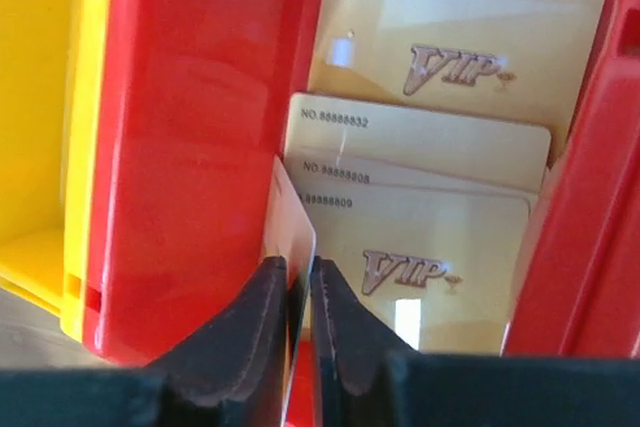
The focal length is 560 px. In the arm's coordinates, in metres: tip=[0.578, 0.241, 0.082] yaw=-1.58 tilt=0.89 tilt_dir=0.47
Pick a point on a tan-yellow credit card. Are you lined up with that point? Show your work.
Tan-yellow credit card: at (479, 149)
Going straight down, the gripper lands at: (352, 243)
Offset right in the picture ≈ 0.041 m
Offset up in the picture ≈ 0.031 m
Picture right, in the arm's axes = (cos(yaw), sin(yaw)) = (cos(-1.58), sin(-1.58)) = (-0.009, -1.000)
Picture up, in the arm's axes = (-sin(yaw), cos(yaw)) = (1.000, -0.009)
Move = offset right × picture right + offset up × picture up = 0.041 × (-0.009, -1.000) + 0.031 × (1.000, -0.009) = (0.031, -0.041) m
Target = tip + move = (0.578, 0.241) + (0.031, -0.041) = (0.609, 0.200) m
Distance to move = √(0.031² + (-0.041)²) = 0.051 m
Lined up (within 0.02 m)? 0.051 ≥ 0.02, so no
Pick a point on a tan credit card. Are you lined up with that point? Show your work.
Tan credit card: at (422, 244)
Going straight down, the gripper lands at: (352, 243)
Offset right in the picture ≈ 0.024 m
Offset up in the picture ≈ 0.001 m
Picture right, in the arm's axes = (cos(yaw), sin(yaw)) = (cos(-1.58), sin(-1.58)) = (-0.009, -1.000)
Picture up, in the arm's axes = (-sin(yaw), cos(yaw)) = (1.000, -0.009)
Move = offset right × picture right + offset up × picture up = 0.024 × (-0.009, -1.000) + 0.001 × (1.000, -0.009) = (0.001, -0.024) m
Target = tip + move = (0.578, 0.241) + (0.001, -0.024) = (0.579, 0.217) m
Distance to move = √(0.001² + (-0.024)²) = 0.024 m
Lined up (within 0.02 m)? 0.024 ≥ 0.02, so no
